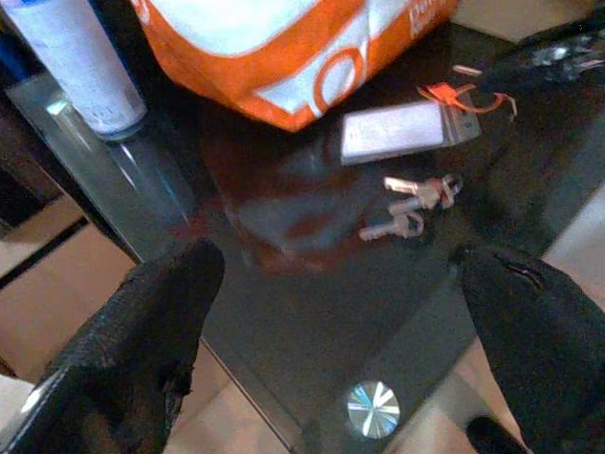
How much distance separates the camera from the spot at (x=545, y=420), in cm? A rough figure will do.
7
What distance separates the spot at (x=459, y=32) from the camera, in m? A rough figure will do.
0.39
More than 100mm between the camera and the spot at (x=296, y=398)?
yes
